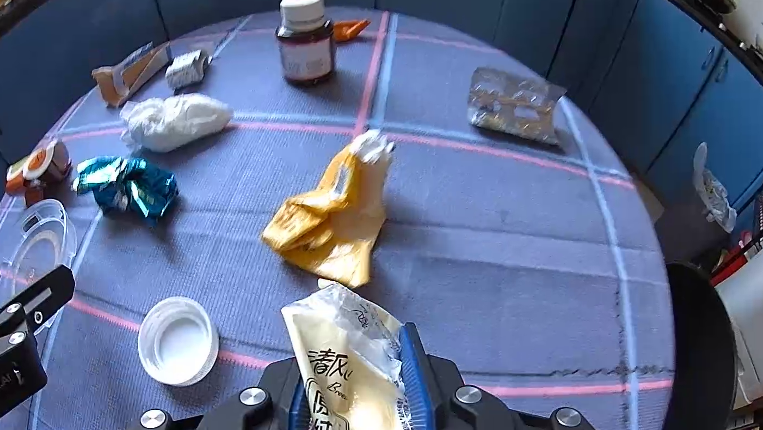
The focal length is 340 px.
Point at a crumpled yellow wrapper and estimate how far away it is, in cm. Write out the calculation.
Location: (331, 222)
Edge pixels: (310, 272), (360, 134)
Span in the image = sqrt((360 - 310)^2 + (272 - 134)^2) = 147 px
Real span ≈ 6.8 cm
Distance from the camera = focal length * real span / span in the image = 340 * 6.8 / 147 = 15.7 cm
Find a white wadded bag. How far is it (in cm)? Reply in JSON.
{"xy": [176, 123], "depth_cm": 18.9}
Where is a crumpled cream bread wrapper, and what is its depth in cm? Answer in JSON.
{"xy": [355, 385], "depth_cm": 9.9}
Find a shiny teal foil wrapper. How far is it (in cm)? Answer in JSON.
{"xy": [129, 189], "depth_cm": 15.9}
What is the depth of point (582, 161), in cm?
20.3
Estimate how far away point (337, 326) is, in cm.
10.8
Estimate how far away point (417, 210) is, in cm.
17.8
